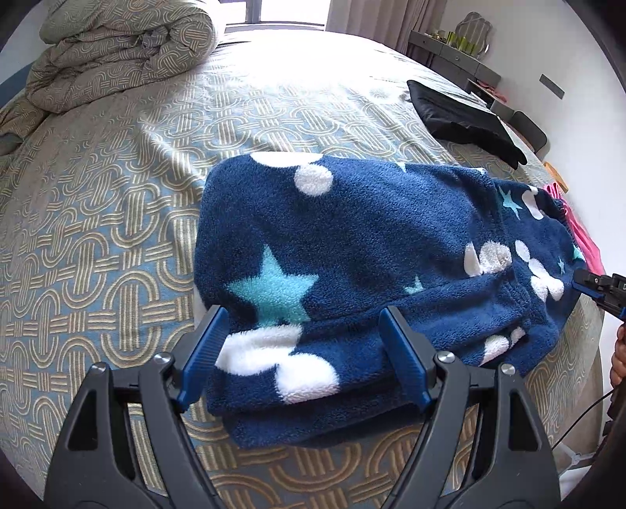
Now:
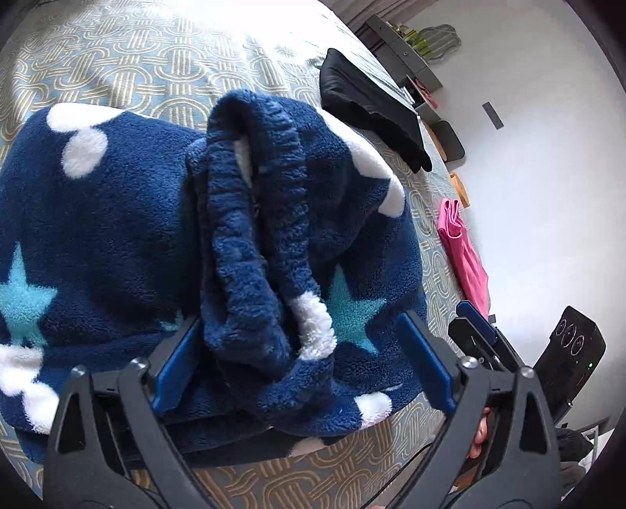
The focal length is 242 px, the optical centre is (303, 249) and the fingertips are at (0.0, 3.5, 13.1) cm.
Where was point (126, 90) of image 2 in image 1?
[286, 145]
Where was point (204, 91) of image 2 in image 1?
[347, 139]
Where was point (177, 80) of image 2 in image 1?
[321, 133]
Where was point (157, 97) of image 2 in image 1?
[314, 148]
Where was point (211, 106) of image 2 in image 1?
[360, 150]
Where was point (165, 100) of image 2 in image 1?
[322, 150]
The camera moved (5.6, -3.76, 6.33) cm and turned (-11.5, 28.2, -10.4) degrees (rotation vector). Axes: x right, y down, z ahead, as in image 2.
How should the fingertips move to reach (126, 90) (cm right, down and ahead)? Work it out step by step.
In image 1: (286, 145)
Lens distortion: too large to triangulate
Depth by eye ≈ 14.4 cm
Right of the camera ≈ -16.8 cm
Down from the camera ≈ -15.1 cm
Offset = (right, down, depth) − fingertips = (-16.8, -15.1, 14.4) − (0.0, 3.5, 13.1) = (-16.8, -18.6, 1.3) cm
Between the fingers? no
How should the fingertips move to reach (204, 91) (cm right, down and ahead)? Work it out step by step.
In image 1: (347, 139)
Lens distortion: too large to triangulate
Depth by eye ≈ 19.9 cm
Right of the camera ≈ -10.4 cm
Down from the camera ≈ -16.7 cm
Offset = (right, down, depth) − fingertips = (-10.4, -16.7, 19.9) − (0.0, 3.5, 13.1) = (-10.4, -20.2, 6.8) cm
Between the fingers? no
